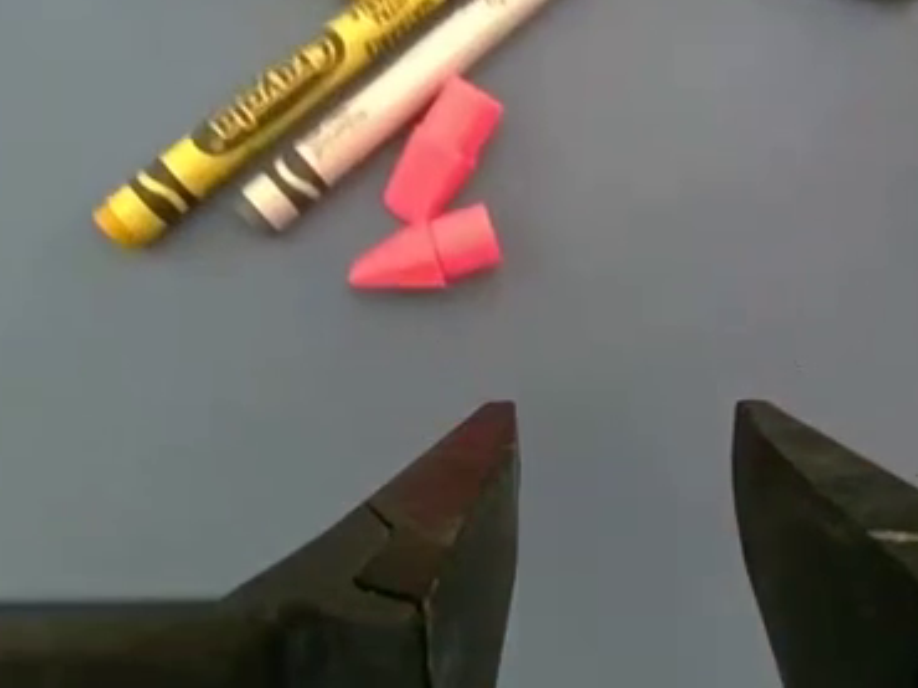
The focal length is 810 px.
In a selfie-style mirrored version of this photo, is the yellow crayon @ (164, 192) on the right side? Answer: Yes
If the camera pans left, will the white crayon @ (279, 194) drift toward the middle of the frame? Answer: Yes
